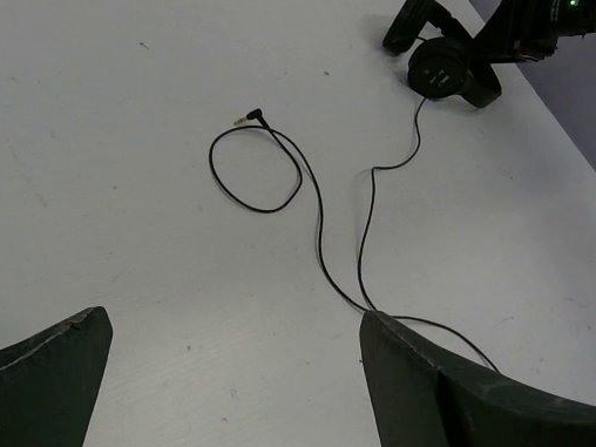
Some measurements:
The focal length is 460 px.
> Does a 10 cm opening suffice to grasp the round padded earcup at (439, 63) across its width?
yes
